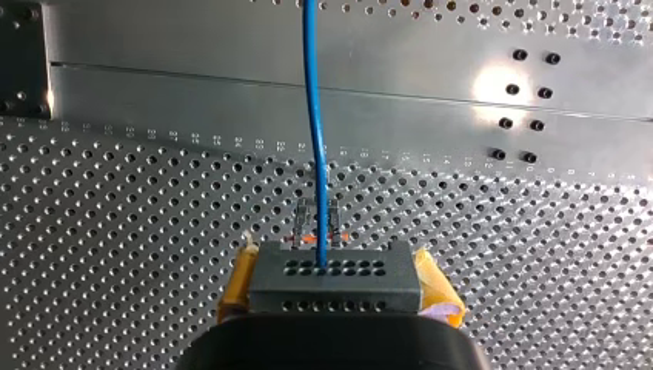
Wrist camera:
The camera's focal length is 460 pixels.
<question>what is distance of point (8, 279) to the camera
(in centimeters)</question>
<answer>Point (8, 279) sits about 47.5 cm away.</answer>
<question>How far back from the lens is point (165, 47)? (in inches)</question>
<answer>Roughly 16.1 in from the viewpoint.</answer>
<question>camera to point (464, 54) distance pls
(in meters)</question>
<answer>The camera is 0.414 m from point (464, 54).</answer>
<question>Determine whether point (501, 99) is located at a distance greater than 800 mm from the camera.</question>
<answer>No.</answer>
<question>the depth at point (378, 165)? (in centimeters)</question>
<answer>It's roughly 44.4 cm from the lens.</answer>
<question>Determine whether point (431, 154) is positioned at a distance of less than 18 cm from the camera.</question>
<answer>No.</answer>
